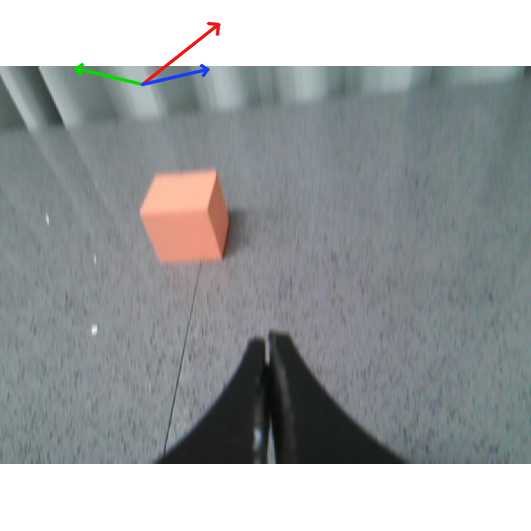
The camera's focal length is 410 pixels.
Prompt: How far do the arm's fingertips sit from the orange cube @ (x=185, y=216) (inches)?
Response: The distance separating the orange cube @ (x=185, y=216) from the fingertips is 10.0 inches.

